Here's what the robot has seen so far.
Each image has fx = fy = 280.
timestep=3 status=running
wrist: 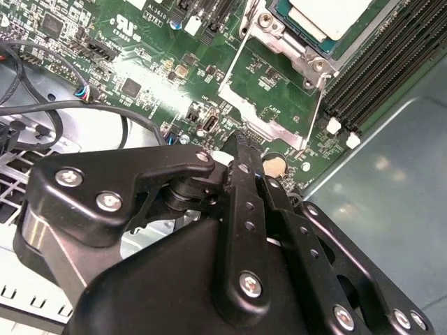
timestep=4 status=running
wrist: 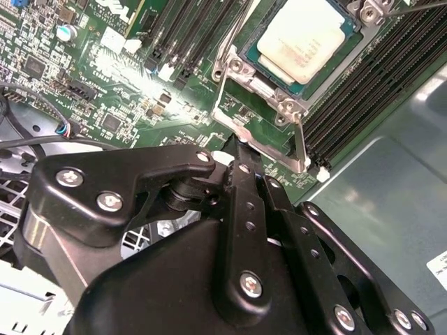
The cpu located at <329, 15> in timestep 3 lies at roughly 6.4in from the camera.
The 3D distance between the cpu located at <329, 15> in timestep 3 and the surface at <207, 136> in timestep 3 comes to 4.4in.
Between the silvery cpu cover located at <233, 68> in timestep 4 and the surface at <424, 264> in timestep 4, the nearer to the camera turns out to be the surface at <424, 264> in timestep 4.
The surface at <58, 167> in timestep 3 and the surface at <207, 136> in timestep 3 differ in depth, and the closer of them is the surface at <58, 167> in timestep 3.
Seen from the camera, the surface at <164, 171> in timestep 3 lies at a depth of 3.7in.
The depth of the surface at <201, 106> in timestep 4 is 7.8in.
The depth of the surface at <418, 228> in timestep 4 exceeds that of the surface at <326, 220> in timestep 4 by 1.1in.
